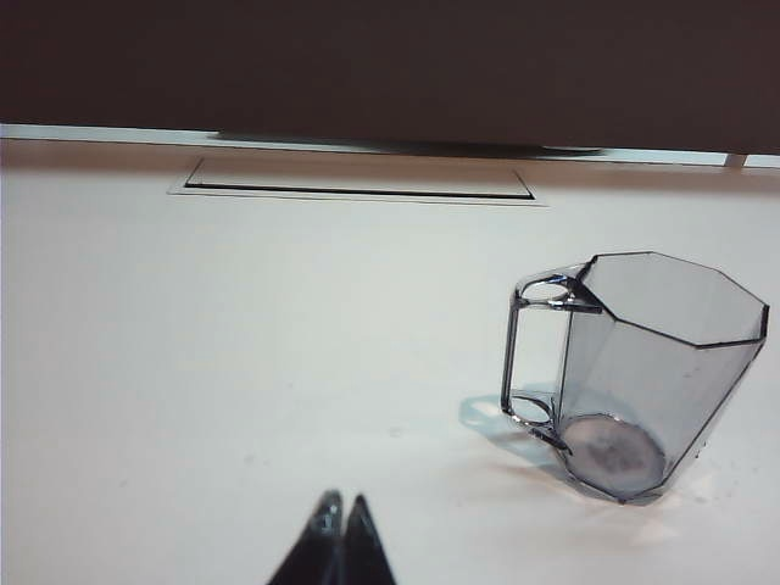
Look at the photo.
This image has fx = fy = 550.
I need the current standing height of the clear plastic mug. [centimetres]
10.5 centimeters.

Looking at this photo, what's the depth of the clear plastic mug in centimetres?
22.1 centimeters.

